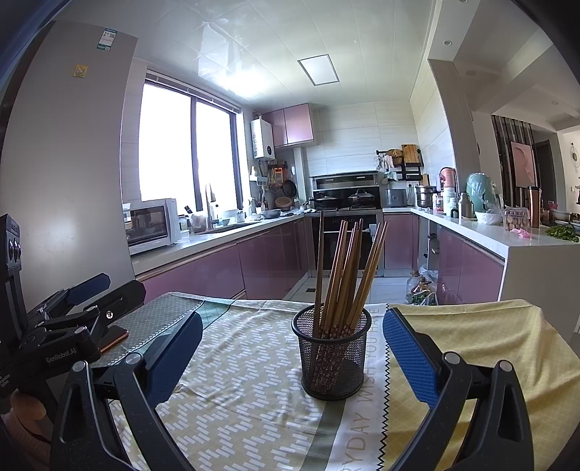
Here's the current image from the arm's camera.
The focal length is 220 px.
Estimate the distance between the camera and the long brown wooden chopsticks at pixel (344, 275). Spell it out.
Twenty-seven centimetres.
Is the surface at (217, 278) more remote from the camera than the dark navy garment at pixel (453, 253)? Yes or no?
Can't see any dark navy garment.
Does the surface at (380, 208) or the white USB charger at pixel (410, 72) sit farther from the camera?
Can't see any white USB charger.
